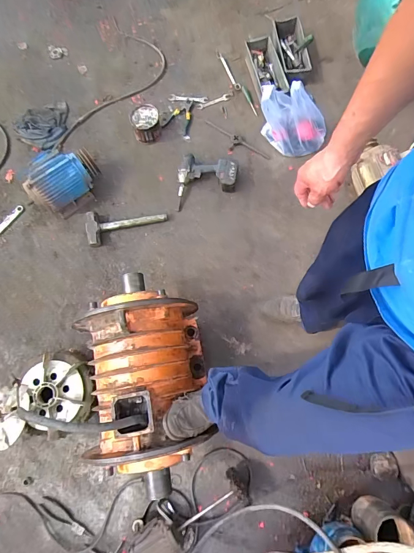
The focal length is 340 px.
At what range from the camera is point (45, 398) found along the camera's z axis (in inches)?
44.66

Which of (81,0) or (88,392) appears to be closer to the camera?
(88,392)

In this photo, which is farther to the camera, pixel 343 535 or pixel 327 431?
pixel 343 535

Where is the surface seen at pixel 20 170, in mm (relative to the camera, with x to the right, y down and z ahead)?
(-893, -509, 1646)

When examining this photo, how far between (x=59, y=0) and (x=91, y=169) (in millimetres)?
1550

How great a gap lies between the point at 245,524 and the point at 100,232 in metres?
1.20

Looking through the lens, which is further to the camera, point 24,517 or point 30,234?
point 30,234

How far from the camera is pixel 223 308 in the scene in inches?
53.18

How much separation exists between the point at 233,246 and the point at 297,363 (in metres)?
0.52

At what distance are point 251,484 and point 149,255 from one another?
0.92 metres

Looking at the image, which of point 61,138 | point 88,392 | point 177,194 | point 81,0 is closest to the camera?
point 88,392

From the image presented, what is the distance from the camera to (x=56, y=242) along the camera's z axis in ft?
4.84

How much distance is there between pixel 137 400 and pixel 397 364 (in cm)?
64.3

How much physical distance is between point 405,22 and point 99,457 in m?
1.04

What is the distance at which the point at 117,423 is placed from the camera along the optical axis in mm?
856

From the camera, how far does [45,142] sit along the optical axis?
1688mm

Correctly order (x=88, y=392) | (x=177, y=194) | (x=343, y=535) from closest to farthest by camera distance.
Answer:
(x=343, y=535)
(x=88, y=392)
(x=177, y=194)

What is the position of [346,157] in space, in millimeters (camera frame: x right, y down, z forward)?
(209, -178, 516)

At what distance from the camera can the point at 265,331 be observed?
1277mm

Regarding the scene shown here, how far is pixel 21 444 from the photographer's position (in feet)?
4.09

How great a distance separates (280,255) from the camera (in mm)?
1396

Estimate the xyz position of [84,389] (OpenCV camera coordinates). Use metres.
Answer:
(-0.404, 0.370, 1.131)

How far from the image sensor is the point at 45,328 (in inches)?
54.73
